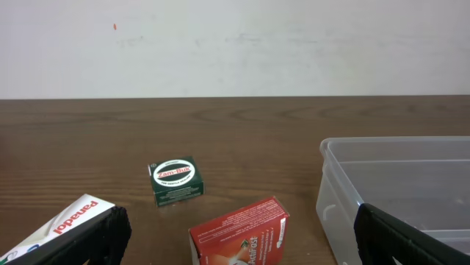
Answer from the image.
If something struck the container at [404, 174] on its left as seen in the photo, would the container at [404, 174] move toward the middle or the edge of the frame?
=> The edge.
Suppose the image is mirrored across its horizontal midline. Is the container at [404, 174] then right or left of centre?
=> Right.
